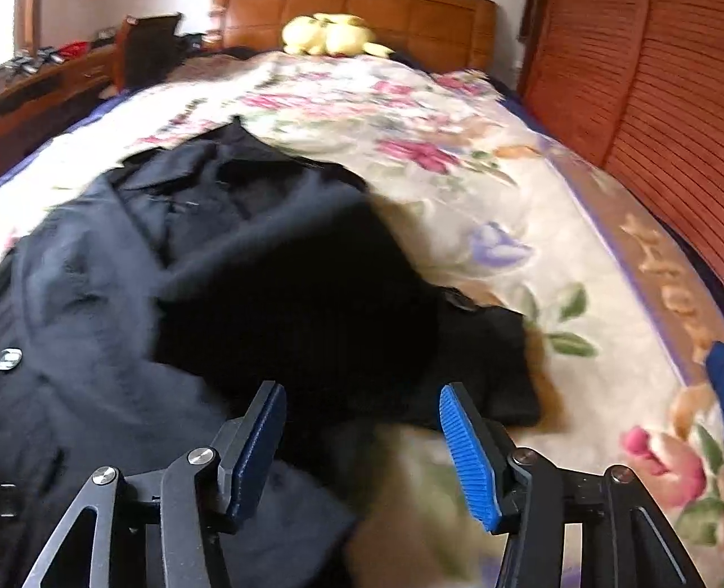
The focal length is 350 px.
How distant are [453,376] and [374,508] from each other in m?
0.10

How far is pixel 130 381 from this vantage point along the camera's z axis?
0.19 metres

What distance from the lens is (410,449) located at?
190mm

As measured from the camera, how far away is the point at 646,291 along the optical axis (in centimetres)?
29.3

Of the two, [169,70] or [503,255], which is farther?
[169,70]

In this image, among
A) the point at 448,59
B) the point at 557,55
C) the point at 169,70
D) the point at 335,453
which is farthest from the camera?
the point at 448,59

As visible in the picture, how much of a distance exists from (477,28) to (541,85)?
1.741 feet

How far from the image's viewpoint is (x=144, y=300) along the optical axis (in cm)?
24.3

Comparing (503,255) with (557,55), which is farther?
(557,55)

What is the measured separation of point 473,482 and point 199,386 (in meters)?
0.17

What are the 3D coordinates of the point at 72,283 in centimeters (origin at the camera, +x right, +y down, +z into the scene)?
(-27.0, -1.2, 24.5)

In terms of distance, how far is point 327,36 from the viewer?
3.709 ft

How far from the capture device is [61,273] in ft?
0.82

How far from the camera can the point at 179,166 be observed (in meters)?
0.39

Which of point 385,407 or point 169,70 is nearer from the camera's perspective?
point 385,407

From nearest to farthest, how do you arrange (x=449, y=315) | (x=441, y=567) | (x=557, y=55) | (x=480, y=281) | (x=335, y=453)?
(x=441, y=567) < (x=335, y=453) < (x=449, y=315) < (x=480, y=281) < (x=557, y=55)

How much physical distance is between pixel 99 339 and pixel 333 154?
40.4 centimetres

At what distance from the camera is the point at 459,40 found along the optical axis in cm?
126.4

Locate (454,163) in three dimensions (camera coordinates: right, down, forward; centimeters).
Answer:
(14.5, -20.6, 51.3)

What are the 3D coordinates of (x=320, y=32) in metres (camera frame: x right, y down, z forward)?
(-0.165, -1.051, 1.120)

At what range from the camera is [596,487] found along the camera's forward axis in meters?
0.06

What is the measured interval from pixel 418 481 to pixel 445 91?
3.818 feet

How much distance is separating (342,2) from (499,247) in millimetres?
1565
